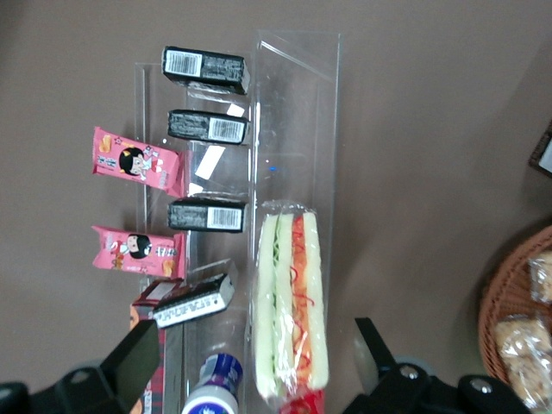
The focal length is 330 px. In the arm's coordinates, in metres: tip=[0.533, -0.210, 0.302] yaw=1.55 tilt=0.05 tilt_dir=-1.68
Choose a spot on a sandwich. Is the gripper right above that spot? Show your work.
Sandwich: pixel (291, 303)
Going straight down, the gripper lands at: (276, 250)
Offset right in the image: about 0.014 m
Offset up in the image: about -0.033 m
Image right, in the arm's axes = (cos(yaw), sin(yaw)) = (cos(1.55), sin(1.55)) = (0.021, 1.000)
Image up, in the arm's axes = (-sin(yaw), cos(yaw)) = (-1.000, 0.021)
Move = offset right * image right + offset up * image up = 0.014 * (0.021, 1.000) + (-0.033) * (-1.000, 0.021) = (0.033, 0.013) m
Target = tip + move = (0.533, -0.210) + (0.033, 0.013) = (0.566, -0.197) m
Distance to move = sqrt(0.033^2 + 0.013^2) = 0.035 m
Lined up (within 0.02 m)? 0.035 >= 0.02, so no
